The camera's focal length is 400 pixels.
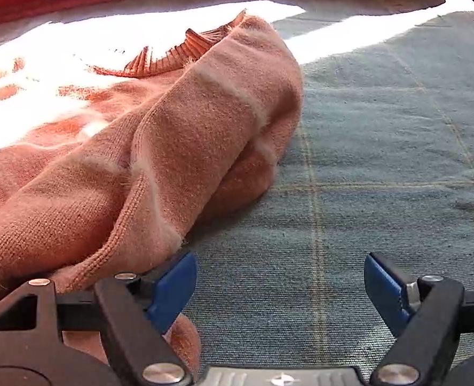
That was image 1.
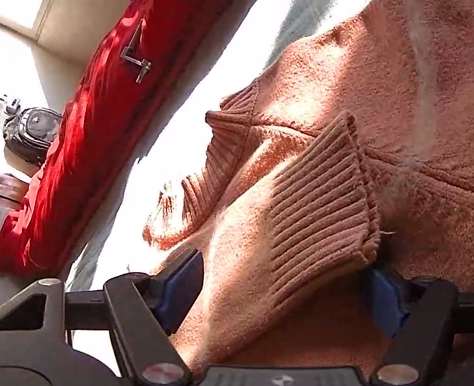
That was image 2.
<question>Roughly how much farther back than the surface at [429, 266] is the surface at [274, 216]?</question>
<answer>7.5 centimetres</answer>
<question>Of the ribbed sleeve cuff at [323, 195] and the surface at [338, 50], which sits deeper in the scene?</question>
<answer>the surface at [338, 50]</answer>
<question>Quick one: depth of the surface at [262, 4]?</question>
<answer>37.6 centimetres</answer>
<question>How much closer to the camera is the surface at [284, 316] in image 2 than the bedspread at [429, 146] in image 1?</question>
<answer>16.0 centimetres</answer>
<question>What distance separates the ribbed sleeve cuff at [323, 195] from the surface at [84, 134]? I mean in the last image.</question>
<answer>69.4 centimetres</answer>
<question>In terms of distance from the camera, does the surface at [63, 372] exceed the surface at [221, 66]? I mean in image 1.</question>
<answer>no</answer>
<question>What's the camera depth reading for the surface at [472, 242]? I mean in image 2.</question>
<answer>10.8 centimetres</answer>
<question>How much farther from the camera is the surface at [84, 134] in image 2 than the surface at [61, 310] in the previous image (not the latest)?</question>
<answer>67.7 centimetres</answer>
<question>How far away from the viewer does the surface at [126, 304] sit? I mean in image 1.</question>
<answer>8.1 centimetres</answer>
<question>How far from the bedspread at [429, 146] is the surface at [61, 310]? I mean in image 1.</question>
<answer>33.7 centimetres</answer>
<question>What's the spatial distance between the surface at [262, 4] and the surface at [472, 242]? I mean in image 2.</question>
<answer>34.3 centimetres</answer>
